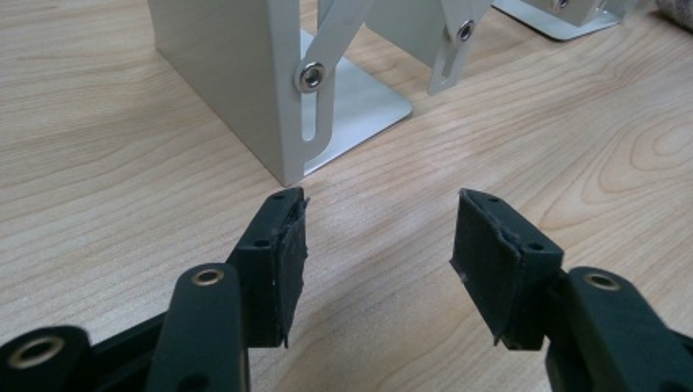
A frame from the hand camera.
Tell which is farther away: the point at (384,257) or the point at (553,35).
Answer:
point at (553,35)
Checking: how far is the point at (223,214) from my camera right now? (in cm) Roughly is fine.
Answer:
14
What's the z-distance of the point at (582,74) from the camera? (in cm) Roughly is fine.
Answer:
23
what is distance of the point at (64,283) to the camera
(in cm) Roughly is fine.
Answer:
12
How much distance separates the camera from the point at (188,89)? (in cm) Roughly is fine.
Answer:
19
Estimate depth: the point at (97,239). (in cm) Roughly is fine.
Answer:
13
If you measured straight from the point at (582,74) to the point at (553,35) with a ruler, what would you get? (in cm) Roughly is fine.
Answer:
5
Distance, the point at (188,89) to the point at (97,239)? (in cm) Roughly is fine.
Answer:
9
